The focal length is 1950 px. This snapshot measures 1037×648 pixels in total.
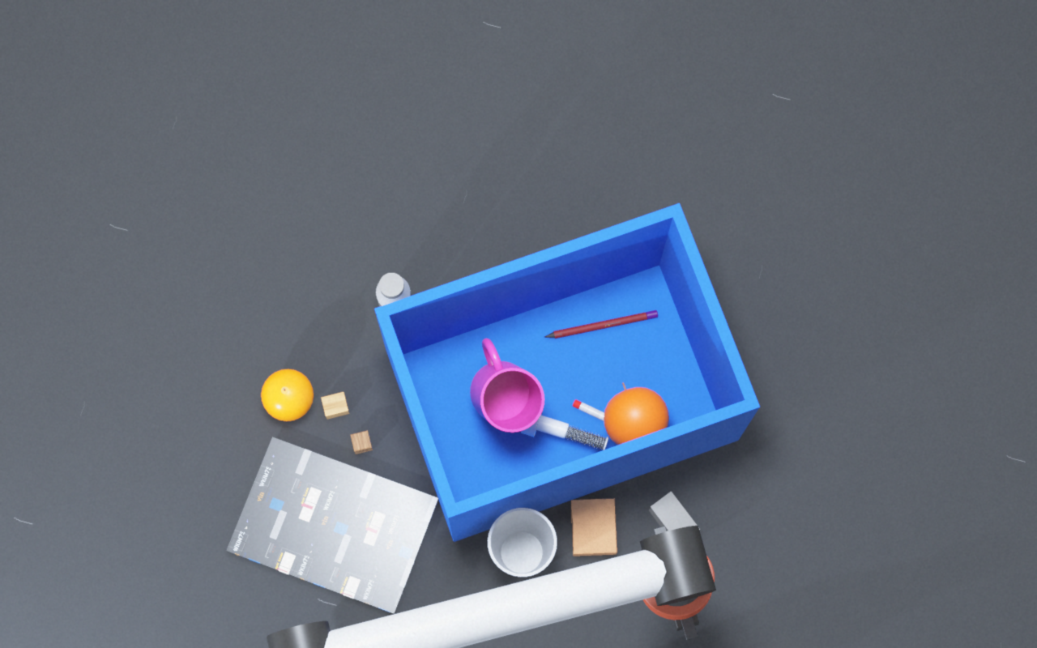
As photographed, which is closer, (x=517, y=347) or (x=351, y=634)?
(x=351, y=634)

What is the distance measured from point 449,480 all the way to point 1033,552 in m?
0.73

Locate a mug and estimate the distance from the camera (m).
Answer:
[505, 393], 2.429 m

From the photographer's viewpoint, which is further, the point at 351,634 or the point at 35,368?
the point at 35,368

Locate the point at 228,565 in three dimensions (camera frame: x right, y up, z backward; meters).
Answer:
(-0.359, -0.300, -2.421)

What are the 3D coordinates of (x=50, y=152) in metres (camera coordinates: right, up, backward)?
(-0.610, 0.223, -2.545)

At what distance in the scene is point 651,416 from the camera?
2.38 metres

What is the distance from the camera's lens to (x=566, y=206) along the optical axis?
8.303 ft

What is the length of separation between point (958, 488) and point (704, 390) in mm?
339

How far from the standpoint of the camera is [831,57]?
2.58m

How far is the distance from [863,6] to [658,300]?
0.49m

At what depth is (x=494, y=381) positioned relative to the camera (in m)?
2.43

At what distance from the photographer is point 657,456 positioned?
233.9 cm

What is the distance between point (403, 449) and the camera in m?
2.46

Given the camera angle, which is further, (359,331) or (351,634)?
(359,331)

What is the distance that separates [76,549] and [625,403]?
27.74 inches

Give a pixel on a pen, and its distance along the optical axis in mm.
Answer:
(603,325), 2481 mm

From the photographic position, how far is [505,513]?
2.33m

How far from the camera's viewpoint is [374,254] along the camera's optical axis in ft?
8.25
